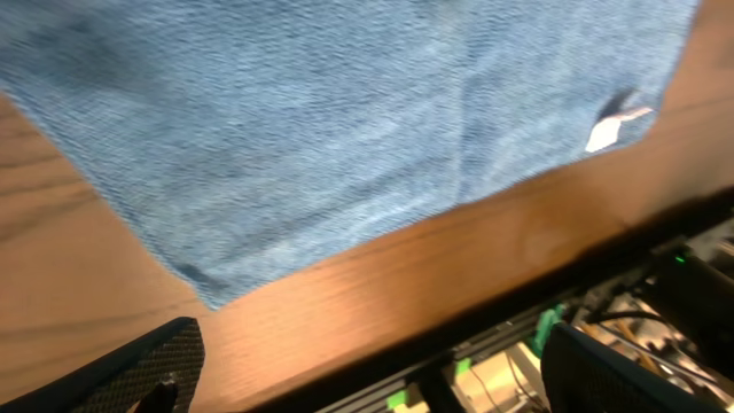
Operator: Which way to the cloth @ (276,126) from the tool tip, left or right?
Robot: Left.
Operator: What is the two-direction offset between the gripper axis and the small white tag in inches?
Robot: 5.9 in to the right, 0.4 in up.
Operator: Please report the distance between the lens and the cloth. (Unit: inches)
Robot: 5.6 in.
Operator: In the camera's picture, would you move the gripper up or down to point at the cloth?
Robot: Up.
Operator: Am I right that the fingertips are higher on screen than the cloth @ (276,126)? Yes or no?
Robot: No.
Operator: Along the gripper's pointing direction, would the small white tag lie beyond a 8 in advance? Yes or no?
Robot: No.
